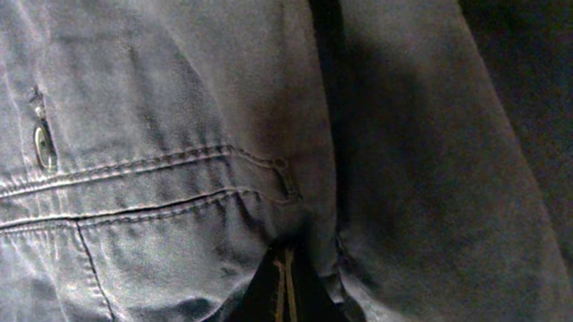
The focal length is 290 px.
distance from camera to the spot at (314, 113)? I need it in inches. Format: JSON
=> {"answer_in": 3.6}
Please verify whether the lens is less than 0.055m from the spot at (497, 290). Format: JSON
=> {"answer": false}
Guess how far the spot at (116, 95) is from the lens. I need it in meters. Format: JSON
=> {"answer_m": 0.104}
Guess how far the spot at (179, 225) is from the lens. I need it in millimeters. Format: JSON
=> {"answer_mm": 105}
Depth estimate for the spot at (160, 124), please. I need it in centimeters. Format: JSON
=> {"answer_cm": 10.2}
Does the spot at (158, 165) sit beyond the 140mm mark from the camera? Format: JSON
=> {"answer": false}
